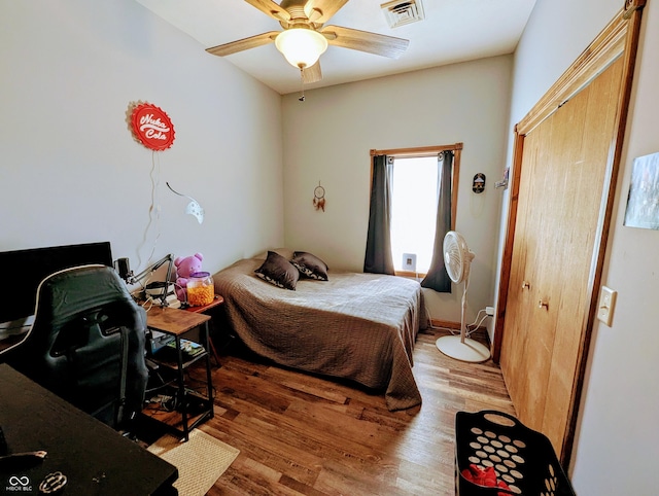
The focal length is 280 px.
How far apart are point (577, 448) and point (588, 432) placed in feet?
0.37

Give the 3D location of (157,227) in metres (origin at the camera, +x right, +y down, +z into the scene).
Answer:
(-1.38, -0.16, 2.21)

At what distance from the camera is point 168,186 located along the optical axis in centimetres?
227

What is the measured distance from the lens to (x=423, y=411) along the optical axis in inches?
76.0

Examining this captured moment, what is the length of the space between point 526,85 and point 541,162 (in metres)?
0.81

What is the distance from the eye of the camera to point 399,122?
3.17m

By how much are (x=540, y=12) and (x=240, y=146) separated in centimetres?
269

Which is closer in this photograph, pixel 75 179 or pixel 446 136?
pixel 75 179

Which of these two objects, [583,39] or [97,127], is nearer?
[583,39]

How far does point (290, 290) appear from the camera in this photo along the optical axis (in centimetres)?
273

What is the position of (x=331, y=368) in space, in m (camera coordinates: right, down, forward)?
(0.01, 0.98, 2.23)

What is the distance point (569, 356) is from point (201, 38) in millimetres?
3334

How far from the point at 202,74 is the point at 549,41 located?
262 cm

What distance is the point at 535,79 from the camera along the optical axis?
1.86 m

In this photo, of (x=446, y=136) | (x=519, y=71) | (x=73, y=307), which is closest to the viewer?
(x=73, y=307)

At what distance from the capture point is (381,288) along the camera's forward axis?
111 inches

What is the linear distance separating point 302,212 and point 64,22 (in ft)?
8.54

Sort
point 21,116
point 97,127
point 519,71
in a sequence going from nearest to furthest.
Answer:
point 21,116 < point 97,127 < point 519,71

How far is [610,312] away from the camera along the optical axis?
2.93ft

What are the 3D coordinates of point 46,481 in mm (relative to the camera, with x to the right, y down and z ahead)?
(-541, 447, 530)

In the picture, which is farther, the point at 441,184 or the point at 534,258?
the point at 441,184

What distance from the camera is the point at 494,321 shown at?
251 cm

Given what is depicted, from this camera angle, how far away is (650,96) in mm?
773
